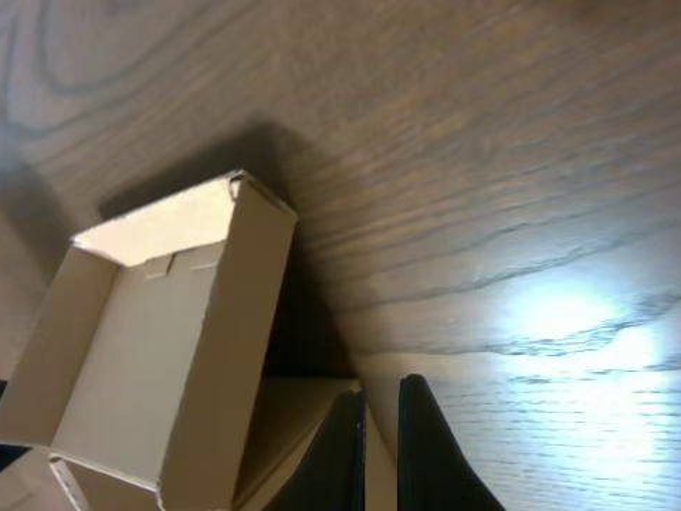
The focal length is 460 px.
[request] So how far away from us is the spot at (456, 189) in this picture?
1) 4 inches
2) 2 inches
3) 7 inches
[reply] 3
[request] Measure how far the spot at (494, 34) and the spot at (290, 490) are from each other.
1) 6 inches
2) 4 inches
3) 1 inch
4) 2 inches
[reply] 1
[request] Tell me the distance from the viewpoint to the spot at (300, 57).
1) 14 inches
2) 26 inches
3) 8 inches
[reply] 3
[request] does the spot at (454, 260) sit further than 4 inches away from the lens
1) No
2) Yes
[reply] 2
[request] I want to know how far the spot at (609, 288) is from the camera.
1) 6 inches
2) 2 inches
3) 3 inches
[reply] 1
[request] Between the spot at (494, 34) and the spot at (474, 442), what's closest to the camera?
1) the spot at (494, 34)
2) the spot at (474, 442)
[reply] 1
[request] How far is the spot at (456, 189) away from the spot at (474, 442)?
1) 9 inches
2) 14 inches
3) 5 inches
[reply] 3
